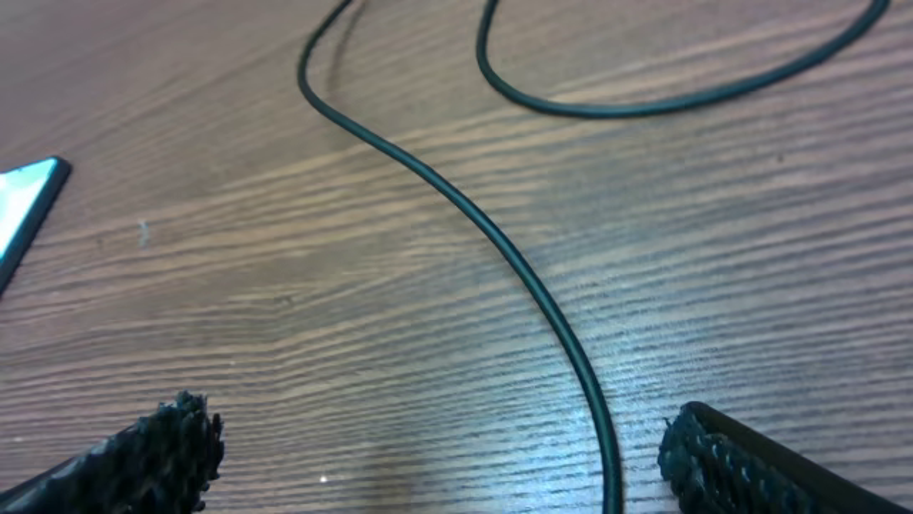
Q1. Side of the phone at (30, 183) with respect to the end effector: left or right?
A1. left

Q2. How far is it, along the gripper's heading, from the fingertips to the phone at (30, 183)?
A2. 8.5 inches

